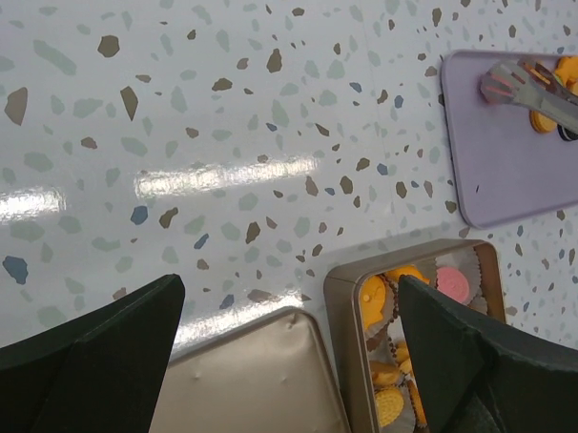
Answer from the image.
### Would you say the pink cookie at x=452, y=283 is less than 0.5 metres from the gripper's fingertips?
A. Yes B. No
A. Yes

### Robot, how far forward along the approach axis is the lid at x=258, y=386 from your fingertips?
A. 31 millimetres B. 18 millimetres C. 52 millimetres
A. 31 millimetres

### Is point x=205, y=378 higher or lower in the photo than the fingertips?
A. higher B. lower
B. lower

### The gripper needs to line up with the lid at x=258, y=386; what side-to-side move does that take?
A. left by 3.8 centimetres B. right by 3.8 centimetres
A. left by 3.8 centimetres

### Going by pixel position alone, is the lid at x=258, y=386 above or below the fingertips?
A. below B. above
A. below

